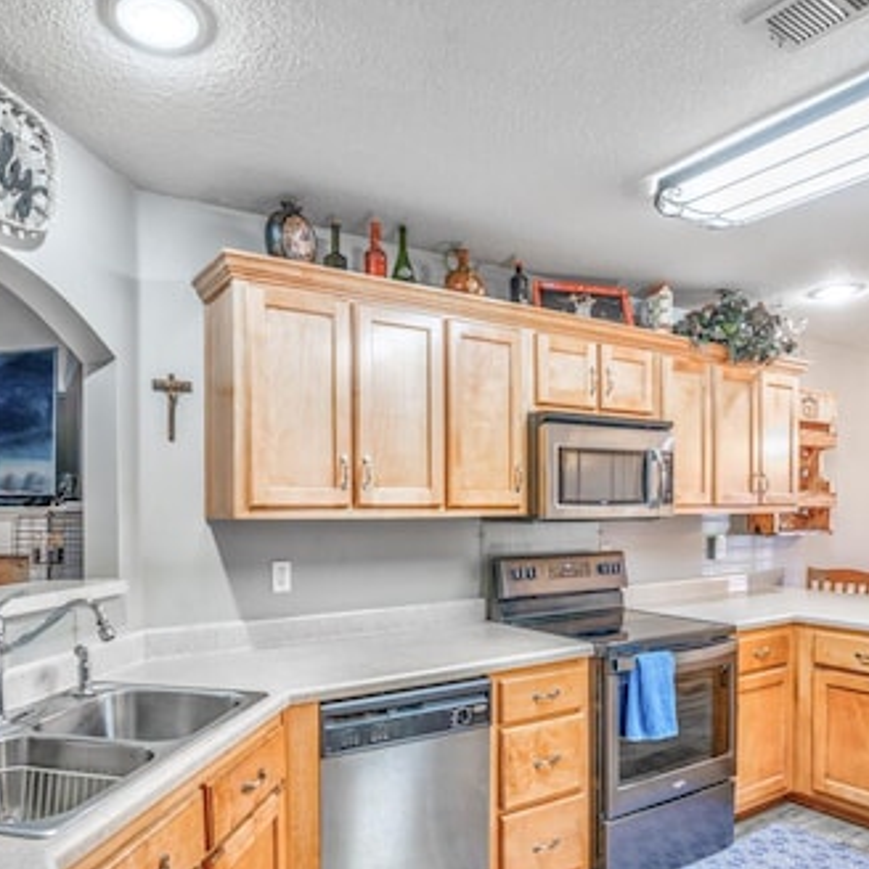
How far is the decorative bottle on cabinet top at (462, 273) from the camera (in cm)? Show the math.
Opposite edges: (464, 246), (464, 293)
True size: about 18.6 cm
Size in the image = 293 - 246 = 47 px
Focal length: about 720 px
Depth = focal length * true size / size in the image = 720 * 18.6 / 47 = 284.9 cm
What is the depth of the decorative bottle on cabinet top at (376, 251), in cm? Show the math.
Opposite edges: (376, 219), (376, 276)
True size: about 21.5 cm
Size in the image = 276 - 219 = 57 px
Depth = focal length * true size / size in the image = 720 * 21.5 / 57 = 271.6 cm
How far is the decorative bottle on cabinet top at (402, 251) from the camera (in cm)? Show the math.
Opposite edges: (407, 225), (401, 281)
True size: about 22.0 cm
Size in the image = sqrt((407 - 401)^2 + (281 - 225)^2) = 56 px
Depth = focal length * true size / size in the image = 720 * 22.0 / 56 = 282.9 cm
